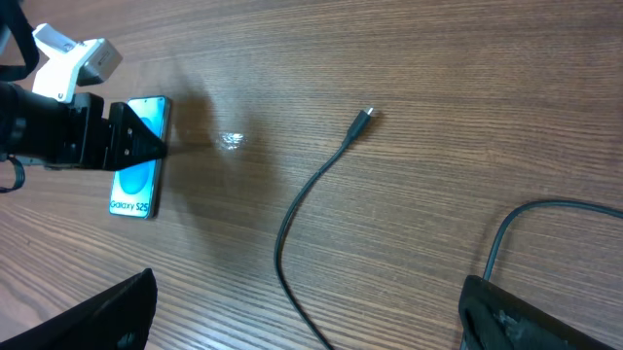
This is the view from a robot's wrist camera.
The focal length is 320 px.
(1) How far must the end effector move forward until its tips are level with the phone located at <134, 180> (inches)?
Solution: 10.0
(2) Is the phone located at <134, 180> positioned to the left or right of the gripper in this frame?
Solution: left
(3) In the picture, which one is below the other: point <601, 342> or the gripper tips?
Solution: point <601, 342>
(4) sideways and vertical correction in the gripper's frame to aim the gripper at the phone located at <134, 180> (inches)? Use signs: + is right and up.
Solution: -8.0, -3.4
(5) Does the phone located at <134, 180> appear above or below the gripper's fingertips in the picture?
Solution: above
